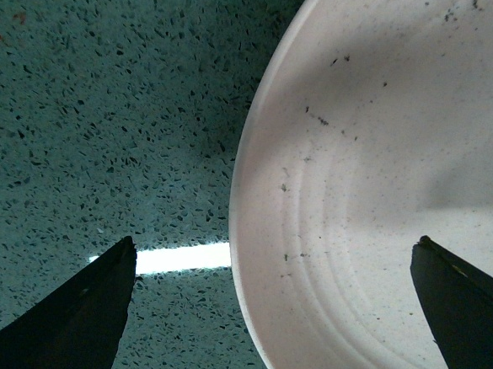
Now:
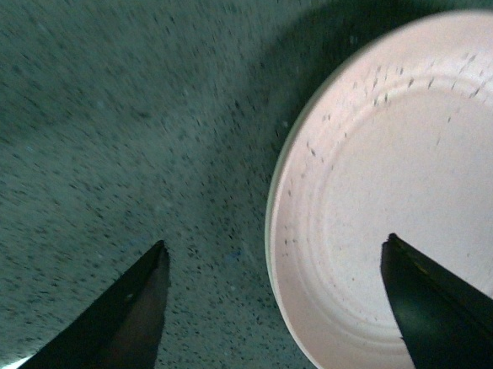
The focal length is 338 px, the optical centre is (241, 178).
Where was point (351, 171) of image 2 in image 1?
out of view
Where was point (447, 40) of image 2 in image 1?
out of view
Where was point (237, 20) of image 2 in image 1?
out of view
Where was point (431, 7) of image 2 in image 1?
out of view
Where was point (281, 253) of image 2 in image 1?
moved
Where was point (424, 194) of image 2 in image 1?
out of view
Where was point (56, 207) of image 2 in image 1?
out of view
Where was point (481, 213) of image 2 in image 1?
out of view
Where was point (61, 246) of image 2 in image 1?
out of view
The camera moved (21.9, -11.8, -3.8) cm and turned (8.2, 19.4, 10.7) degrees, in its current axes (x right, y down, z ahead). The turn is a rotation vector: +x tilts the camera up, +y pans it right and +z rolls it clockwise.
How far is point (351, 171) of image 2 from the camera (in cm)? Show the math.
Match in image 1: out of view, so can't triangulate
Depth by eye: about 20.3 cm
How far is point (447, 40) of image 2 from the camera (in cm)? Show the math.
Match in image 1: out of view, so can't triangulate
Depth by eye: about 17.8 cm
